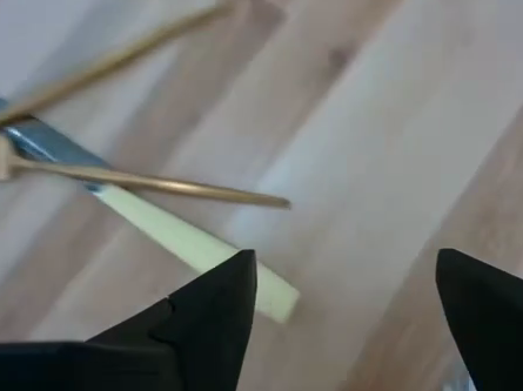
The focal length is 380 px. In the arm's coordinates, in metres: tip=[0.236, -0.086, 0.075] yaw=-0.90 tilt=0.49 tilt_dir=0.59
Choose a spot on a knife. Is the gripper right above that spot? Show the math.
Knife: at (44, 145)
Spot straight below the gripper: (326, 261)
Error right in the image ≈ -0.145 m
Error up in the image ≈ 0.059 m
Image right, in the arm's axes = (cos(yaw), sin(yaw)) = (cos(-0.90), sin(-0.90)) = (0.622, -0.783)
Image up, in the arm's axes = (-sin(yaw), cos(yaw)) = (0.783, 0.622)
Move = error right × image right + error up × image up = -0.145 × (0.622, -0.783) + 0.059 × (0.783, 0.622) = (-0.044, 0.150) m
Target = tip + move = (0.236, -0.086) + (-0.044, 0.150) = (0.192, 0.064) m
Length of the move = √((-0.044)² + 0.150²) = 0.156 m
Lined up (within 0.02 m)? 0.156 ≥ 0.02, so no
